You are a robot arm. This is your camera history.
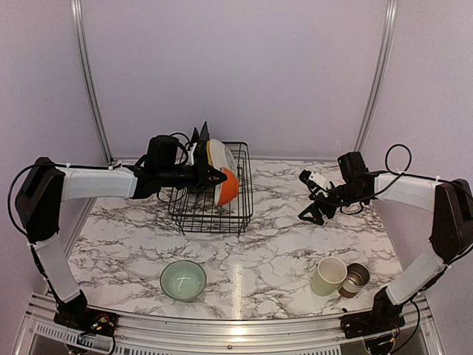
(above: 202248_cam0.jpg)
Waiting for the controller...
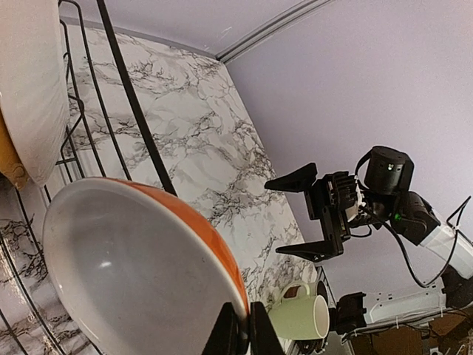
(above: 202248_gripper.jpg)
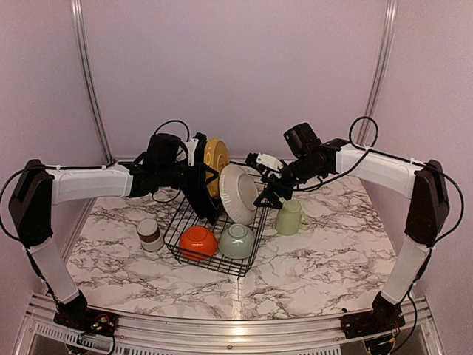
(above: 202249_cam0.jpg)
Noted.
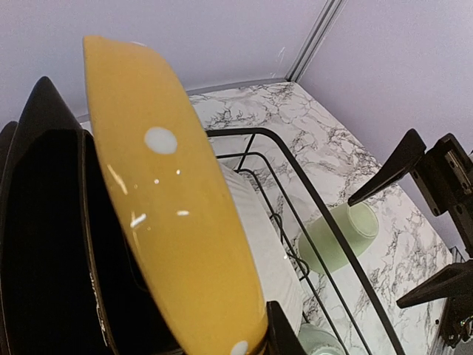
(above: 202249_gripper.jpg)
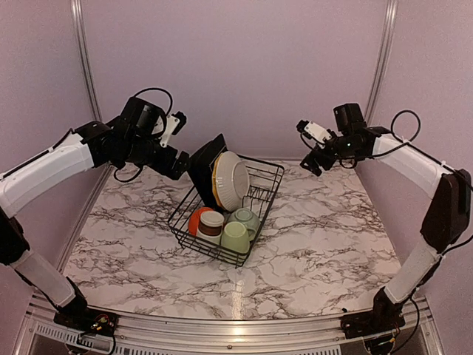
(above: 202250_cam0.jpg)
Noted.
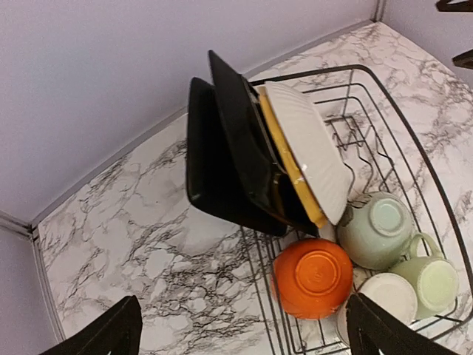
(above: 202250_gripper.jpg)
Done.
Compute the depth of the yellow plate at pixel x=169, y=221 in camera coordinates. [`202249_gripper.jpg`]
2.0 inches
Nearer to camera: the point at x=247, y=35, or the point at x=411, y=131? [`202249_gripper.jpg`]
the point at x=411, y=131
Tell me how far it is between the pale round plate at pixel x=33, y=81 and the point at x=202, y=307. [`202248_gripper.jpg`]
6.0 inches
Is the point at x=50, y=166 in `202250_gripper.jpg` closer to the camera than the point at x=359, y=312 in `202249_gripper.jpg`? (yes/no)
no
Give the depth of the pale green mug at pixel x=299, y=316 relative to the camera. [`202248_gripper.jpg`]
15.0 inches
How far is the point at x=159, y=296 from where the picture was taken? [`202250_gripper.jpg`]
14.1 inches
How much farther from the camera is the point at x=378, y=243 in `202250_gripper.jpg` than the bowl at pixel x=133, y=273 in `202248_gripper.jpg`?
5.7 inches
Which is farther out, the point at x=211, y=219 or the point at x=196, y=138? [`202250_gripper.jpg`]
the point at x=211, y=219
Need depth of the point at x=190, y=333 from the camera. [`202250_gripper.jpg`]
12.9 inches
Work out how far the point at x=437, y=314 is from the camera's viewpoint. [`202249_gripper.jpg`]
14.3 inches
